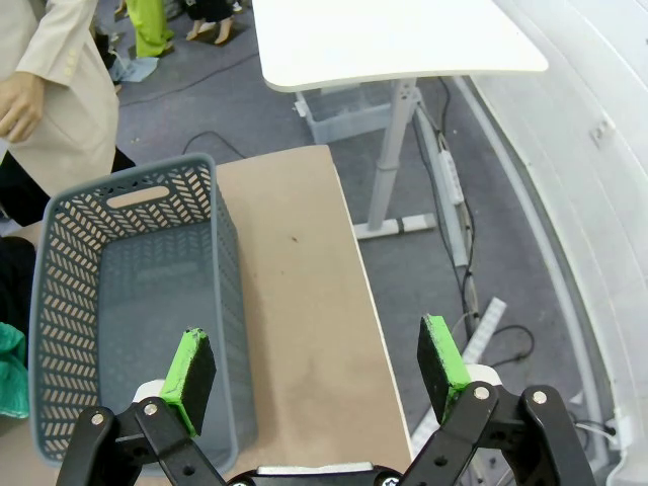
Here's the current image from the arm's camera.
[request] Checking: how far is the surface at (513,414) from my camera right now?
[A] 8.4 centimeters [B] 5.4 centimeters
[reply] A
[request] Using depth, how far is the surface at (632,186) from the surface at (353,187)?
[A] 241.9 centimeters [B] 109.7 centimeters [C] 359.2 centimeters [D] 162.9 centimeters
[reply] B
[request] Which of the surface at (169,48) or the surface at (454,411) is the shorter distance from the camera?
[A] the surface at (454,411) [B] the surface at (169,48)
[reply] A
